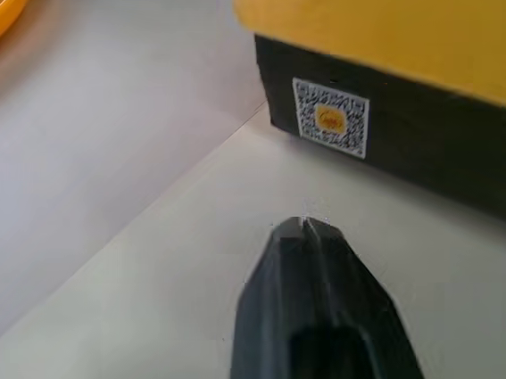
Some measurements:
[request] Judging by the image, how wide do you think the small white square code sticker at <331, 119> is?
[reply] 2.5 cm.
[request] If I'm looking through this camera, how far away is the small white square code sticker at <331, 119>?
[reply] 11.2 cm.
